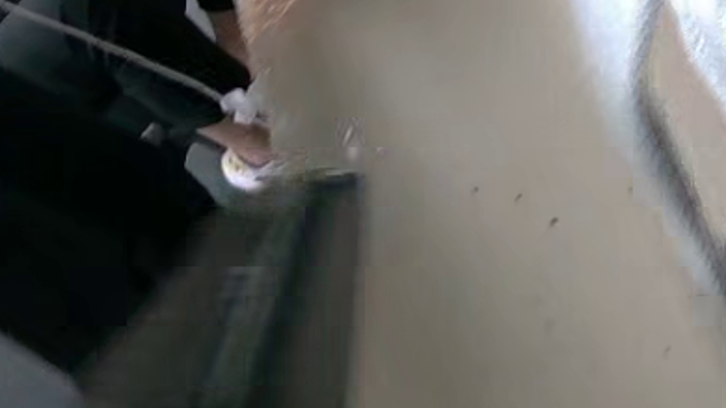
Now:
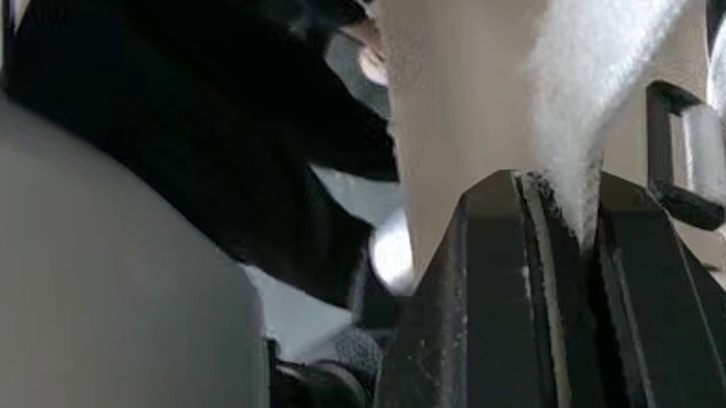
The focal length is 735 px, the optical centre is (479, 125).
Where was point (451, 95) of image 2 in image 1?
[344, 95]
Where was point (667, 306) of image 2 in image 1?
on the gripper
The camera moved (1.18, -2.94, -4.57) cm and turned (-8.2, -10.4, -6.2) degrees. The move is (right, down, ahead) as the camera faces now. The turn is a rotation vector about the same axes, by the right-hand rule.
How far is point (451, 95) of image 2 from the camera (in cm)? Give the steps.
In image 1: (344, 95)
Lens distortion: small
With the camera's turn undone = (344, 95) rotated by (8.2, 10.4, 6.2) degrees = (487, -18)
Parallax in y = -18 − 95 = -113 px
Pixels from centre = -18 − 125 = -143 px
Depth = (focal length × move down − pixels from centre × move ahead) / parallax = (735 × (-2.94) − (-143) × (-4.57)) / (-113) = (-2160.9 − 653.51) / (-113) = -2814.41 / (-113) = 24.9 cm
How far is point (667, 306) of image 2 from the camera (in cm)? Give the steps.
In image 1: it moves with the camera, so can't triangulate
Estimated depth ≈ 6.4 cm
